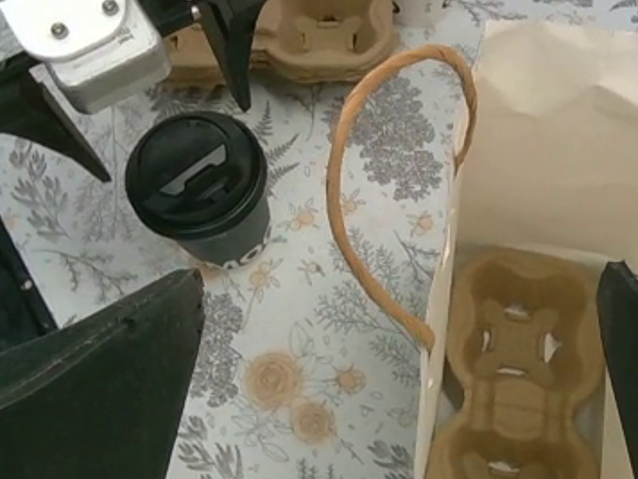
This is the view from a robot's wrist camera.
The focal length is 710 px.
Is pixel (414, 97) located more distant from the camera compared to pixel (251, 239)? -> yep
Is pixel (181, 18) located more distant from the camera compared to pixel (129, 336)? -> yep
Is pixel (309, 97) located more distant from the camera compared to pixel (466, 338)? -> yep
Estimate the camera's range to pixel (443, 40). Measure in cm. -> 61.5
